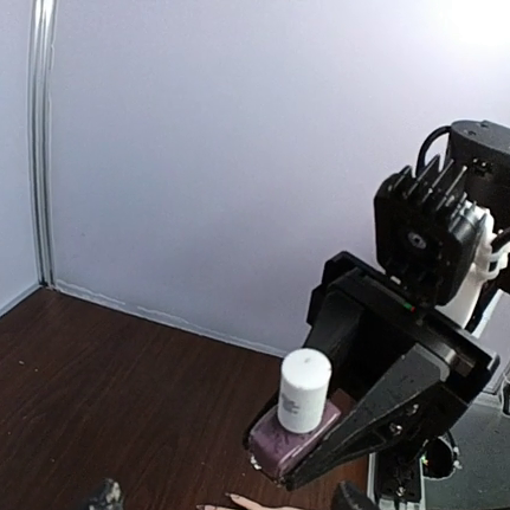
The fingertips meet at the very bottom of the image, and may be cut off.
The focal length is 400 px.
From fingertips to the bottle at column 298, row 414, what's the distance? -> I'd put it at 4.7 centimetres.
